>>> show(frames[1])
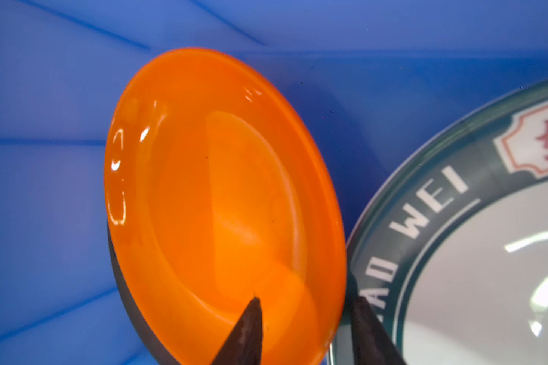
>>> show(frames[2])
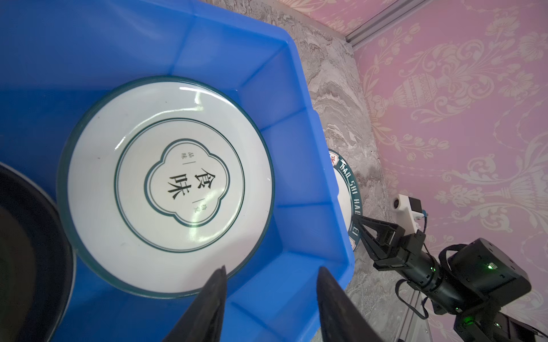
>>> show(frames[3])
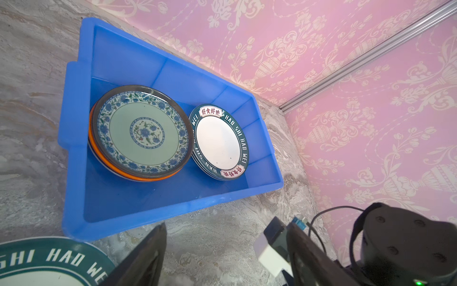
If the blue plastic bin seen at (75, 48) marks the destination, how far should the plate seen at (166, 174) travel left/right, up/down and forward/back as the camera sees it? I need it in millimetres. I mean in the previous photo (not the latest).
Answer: 28 millimetres to the left, then 75 millimetres up, then 51 millimetres back
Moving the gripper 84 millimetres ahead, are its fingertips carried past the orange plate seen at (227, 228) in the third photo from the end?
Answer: yes
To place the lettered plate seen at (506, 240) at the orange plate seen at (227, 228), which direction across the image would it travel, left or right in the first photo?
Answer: left
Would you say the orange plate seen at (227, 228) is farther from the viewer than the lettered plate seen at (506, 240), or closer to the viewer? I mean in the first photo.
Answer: farther
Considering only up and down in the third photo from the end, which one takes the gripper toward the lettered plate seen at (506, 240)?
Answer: up
